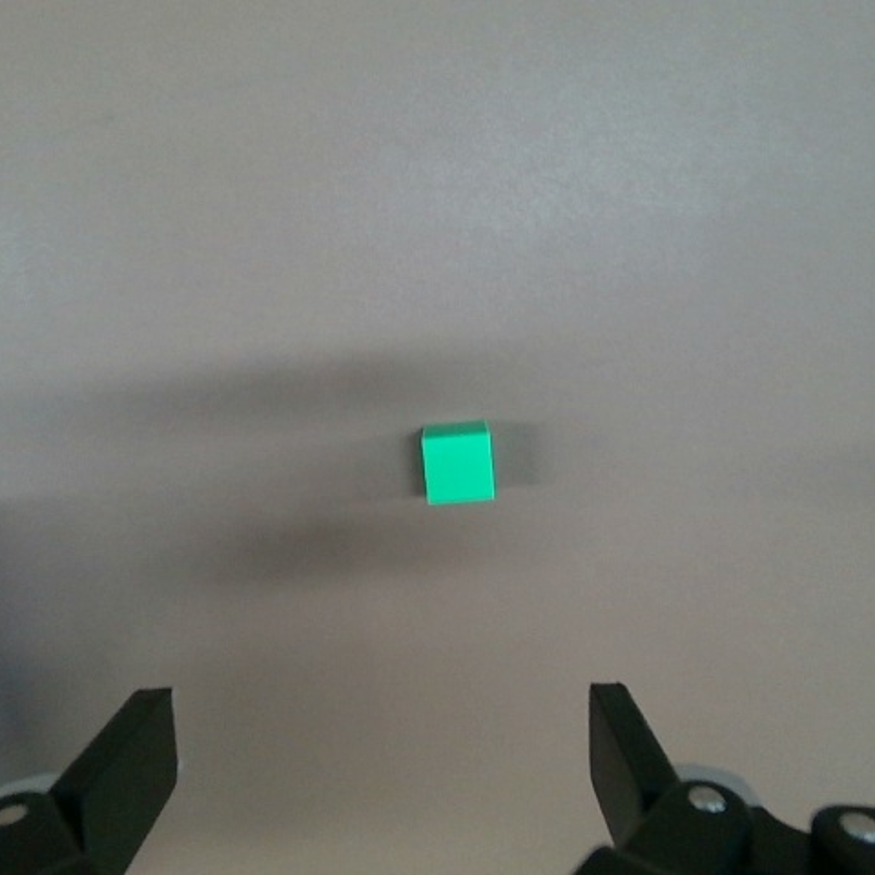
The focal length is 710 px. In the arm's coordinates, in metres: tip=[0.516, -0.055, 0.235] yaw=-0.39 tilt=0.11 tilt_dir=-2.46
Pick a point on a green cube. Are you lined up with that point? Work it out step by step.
Green cube: pixel (454, 447)
Spot straight below the gripper: (426, 465)
Offset right in the picture ~ 0.015 m
Offset up in the picture ~ 0.011 m
Picture right, in the arm's axes = (cos(yaw), sin(yaw)) = (cos(-0.39), sin(-0.39)) = (0.925, -0.380)
Picture up, in the arm's axes = (-sin(yaw), cos(yaw)) = (0.380, 0.925)
Move = offset right * picture right + offset up * picture up = 0.015 * (0.925, -0.380) + 0.011 * (0.380, 0.925) = (0.018, 0.004) m
New position = tip + move = (0.516, -0.055) + (0.018, 0.004) = (0.534, -0.051) m
Length of the move = sqrt(0.018**2 + 0.004**2) = 0.018 m
Lined up (within 0.02 m)? 0.018 < 0.02, so yes
